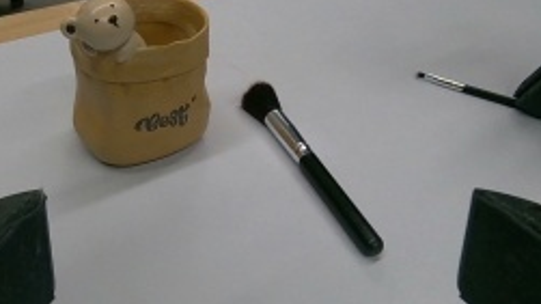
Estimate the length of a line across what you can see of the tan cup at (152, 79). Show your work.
Real size ~ 7.0 cm
Endpoints: (79, 81), (204, 78)
Size in pixels = sqrt((204 - 79)**2 + (81 - 78)**2) = 125 px
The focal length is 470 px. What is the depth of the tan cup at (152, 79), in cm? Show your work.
Distance = focal length * real size / size in pixels = 470 * 7.0 / 125 = 26.3 cm
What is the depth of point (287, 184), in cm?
28.1
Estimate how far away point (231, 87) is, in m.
0.354
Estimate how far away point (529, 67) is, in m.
0.391
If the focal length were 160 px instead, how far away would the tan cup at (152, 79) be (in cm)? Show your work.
Distance = focal length * real size / size in pixels = 160 * 7.0 / 125 = 9.0 cm
